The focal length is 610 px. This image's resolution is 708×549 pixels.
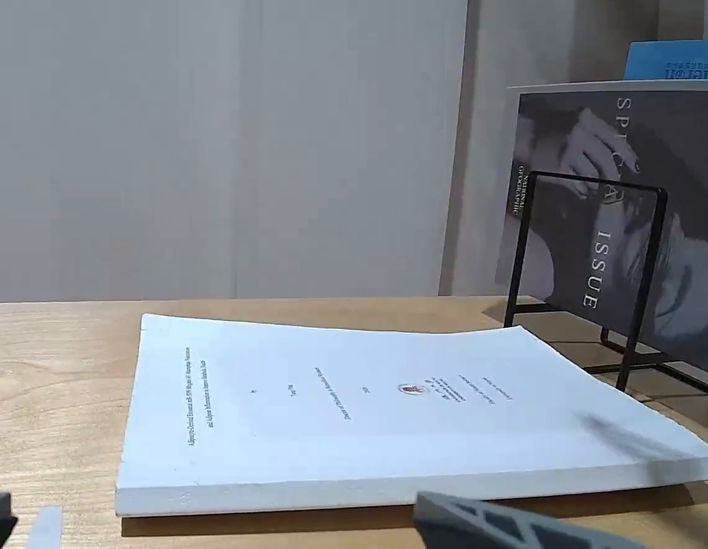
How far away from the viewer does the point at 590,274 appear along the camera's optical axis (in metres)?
0.475

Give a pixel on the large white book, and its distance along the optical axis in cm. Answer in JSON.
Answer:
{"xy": [371, 409], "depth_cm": 33.2}

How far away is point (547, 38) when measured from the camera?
71.23 inches

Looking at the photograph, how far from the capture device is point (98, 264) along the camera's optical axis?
1460 mm

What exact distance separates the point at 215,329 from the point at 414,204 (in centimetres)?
115.7

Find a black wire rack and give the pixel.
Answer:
(523,256)

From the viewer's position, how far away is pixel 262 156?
1383 millimetres

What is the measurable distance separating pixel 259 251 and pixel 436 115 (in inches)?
21.07

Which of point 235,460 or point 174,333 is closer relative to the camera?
point 235,460

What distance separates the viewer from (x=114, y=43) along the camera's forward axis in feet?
4.510

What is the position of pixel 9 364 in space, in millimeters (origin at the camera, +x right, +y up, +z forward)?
(-231, -58, 370)

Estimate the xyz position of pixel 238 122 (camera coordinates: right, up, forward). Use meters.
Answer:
(-0.280, 0.391, 1.521)

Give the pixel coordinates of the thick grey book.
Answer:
[645,221]

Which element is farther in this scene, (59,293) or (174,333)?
(59,293)

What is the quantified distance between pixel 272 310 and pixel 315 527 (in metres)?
0.330

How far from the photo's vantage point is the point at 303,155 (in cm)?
141.7

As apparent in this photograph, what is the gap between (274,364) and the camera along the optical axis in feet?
1.266

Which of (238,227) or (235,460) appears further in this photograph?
(238,227)

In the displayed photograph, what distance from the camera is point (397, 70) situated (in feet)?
4.784

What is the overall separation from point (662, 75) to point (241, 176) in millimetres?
1153
